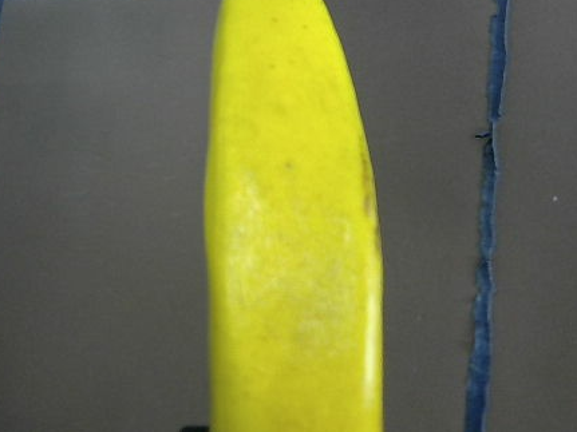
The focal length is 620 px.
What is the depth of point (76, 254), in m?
0.434
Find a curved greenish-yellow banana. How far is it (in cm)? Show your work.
Position in the image: (293, 253)
Edges: (205, 208), (375, 206)
Apparent size = √((375 - 205)² + (208 - 206)²) = 170 px
Physical size ≈ 3.0 cm
Distance from the camera = focal length · physical size / apparent size = 620 · 3.0 / 170 = 10.9 cm
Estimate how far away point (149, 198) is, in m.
0.411
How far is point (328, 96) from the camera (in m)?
0.118
